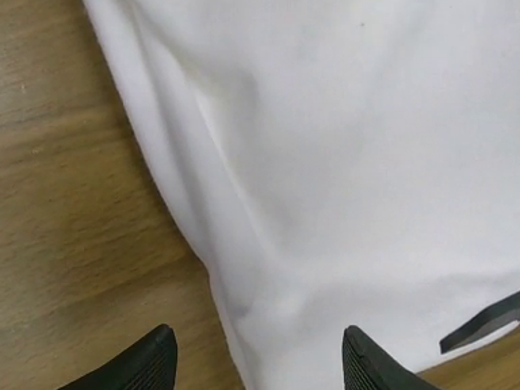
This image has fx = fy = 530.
Q: how far are the fingertips from the white cloth at pixel (x=390, y=127)?
a) 0.228 metres b) 0.136 metres c) 0.049 metres d) 0.081 metres
d) 0.081 metres

